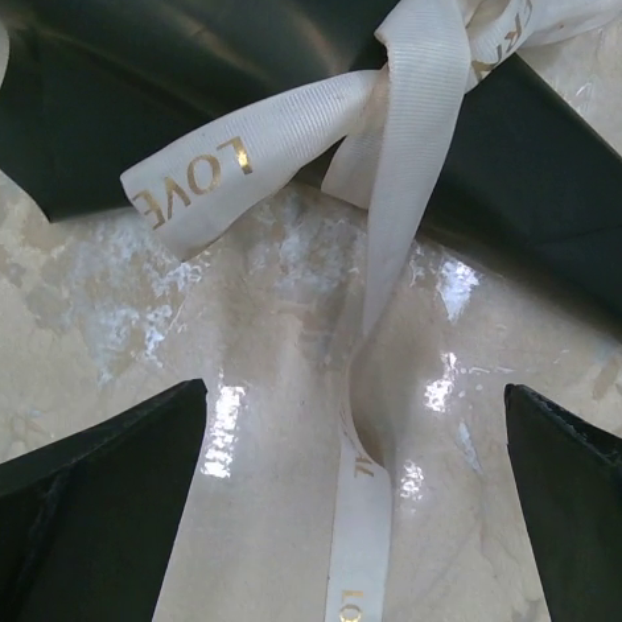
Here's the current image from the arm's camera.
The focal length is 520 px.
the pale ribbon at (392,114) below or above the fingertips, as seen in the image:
above
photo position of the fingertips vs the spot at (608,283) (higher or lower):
lower
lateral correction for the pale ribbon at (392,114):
right
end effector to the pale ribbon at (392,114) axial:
3.6 cm
